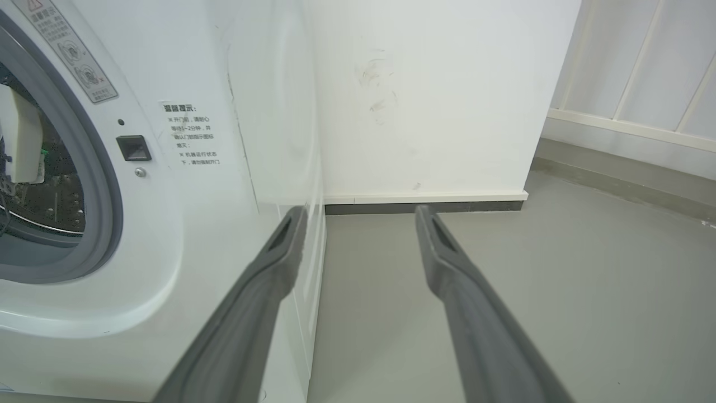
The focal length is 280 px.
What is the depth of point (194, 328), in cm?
33.0
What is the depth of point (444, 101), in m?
0.78
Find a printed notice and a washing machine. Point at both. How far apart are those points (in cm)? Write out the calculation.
Printed notice: pixel (192, 150), depth ≈ 21.1 cm
Washing machine: pixel (215, 164), depth ≈ 21.7 cm
Offset across the image ≈ 1.7 cm
Depth offset = 21.7 - 21.1 = 0.6 cm
Straight-line distance = sqrt(offset across the image^2 + depth offset^2) = sqrt(1.7^2 + 0.6^2) = 1.8 cm
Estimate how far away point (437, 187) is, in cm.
92.2
